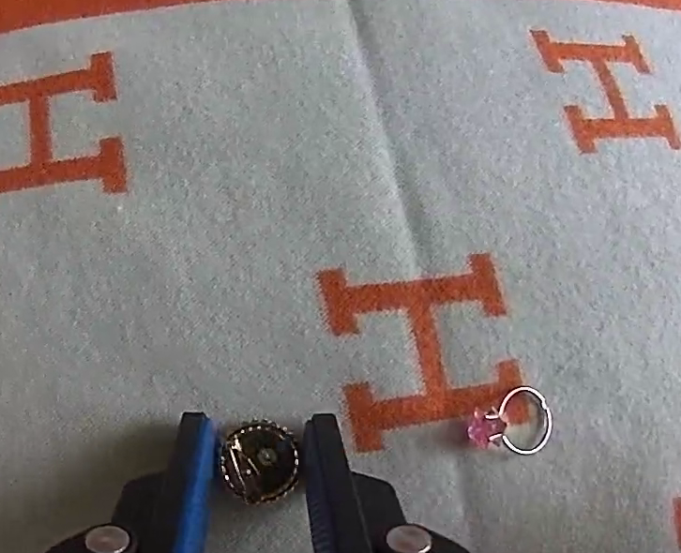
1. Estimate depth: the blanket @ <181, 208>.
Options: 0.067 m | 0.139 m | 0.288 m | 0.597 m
0.139 m
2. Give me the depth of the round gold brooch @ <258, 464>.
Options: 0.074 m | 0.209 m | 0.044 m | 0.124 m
0.124 m
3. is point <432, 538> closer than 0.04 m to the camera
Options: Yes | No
No
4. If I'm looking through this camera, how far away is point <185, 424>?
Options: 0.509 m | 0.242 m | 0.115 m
0.115 m
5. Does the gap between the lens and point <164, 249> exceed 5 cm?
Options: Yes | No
Yes
